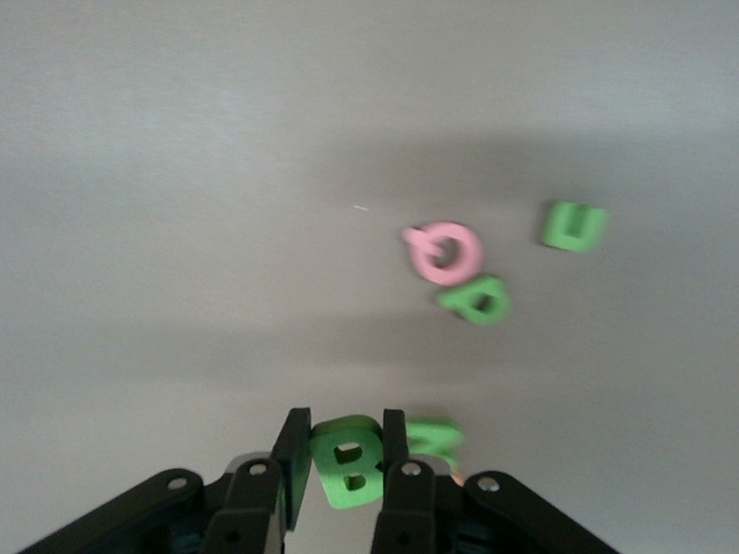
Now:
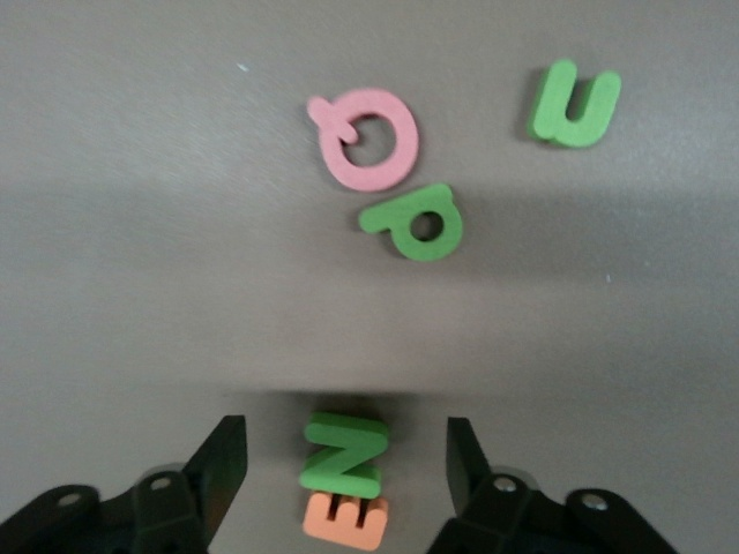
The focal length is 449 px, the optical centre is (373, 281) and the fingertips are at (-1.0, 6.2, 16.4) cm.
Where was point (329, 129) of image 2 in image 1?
[418, 247]
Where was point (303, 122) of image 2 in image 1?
[398, 240]
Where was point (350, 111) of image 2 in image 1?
[433, 236]
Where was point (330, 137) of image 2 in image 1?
[418, 252]
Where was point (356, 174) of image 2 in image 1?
[436, 273]
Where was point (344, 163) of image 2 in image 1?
[428, 267]
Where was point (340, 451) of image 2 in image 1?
[429, 443]
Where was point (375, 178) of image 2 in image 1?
[450, 275]
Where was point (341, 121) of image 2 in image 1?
[426, 242]
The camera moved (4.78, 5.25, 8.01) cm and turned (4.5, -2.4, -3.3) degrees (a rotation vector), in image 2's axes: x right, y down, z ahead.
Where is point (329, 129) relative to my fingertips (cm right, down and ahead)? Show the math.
Match in image 1: (418, 247)
Lens distortion: small
Without the rotation = (418, 247) rotated by (-4.5, 2.4, 3.3) degrees = (438, 285)
Shift in y = 285 - 129 = 156 px
Pixels from centre = 285 - 281 = 4 px
Depth = (focal length * move down - pixels from centre * move ahead) / shift = (449 * 5.25 - 4 * 8.01) / 156 = (2357.25 - 32.04) / 156 = 2325.21 / 156 = 14.9 cm
Right of the camera = (x - centre x) * depth / focal length = (329 - 373) * 14.9 / 449 = -1.5 cm
Down from the camera = (y - centre y) * depth / focal length = (129 - 281) * 14.9 / 449 = -5.0 cm
Offset = (right, down, depth) - fingertips = (-1.5, -5.0, 14.9) - (-1.0, 6.2, 16.4) = (-0.5, -11.2, -1.5) cm
Between the fingers? no
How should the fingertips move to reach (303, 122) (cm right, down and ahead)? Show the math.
Match in image 1: (398, 240)
Lens distortion: small
Without the rotation = (398, 240) rotated by (-4.5, 2.4, 3.3) degrees = (418, 277)
Shift in y = 277 - 122 = 155 px
Pixels from centre = 277 - 281 = -4 px
Depth = (focal length * move down - pixels from centre * move ahead) / shift = (449 * 5.25 - (-4) * 8.01) / 155 = (2357.25 - (-32.04)) / 155 = 2389.29 / 155 = 15.4 cm
Right of the camera = (x - centre x) * depth / focal length = (303 - 373) * 15.4 / 449 = -2.4 cm
Down from the camera = (y - centre y) * depth / focal length = (122 - 281) * 15.4 / 449 = -5.5 cm
Offset = (right, down, depth) - fingertips = (-2.4, -5.5, 15.4) - (-1.0, 6.2, 16.4) = (-1.4, -11.7, -1.0) cm
Between the fingers? no
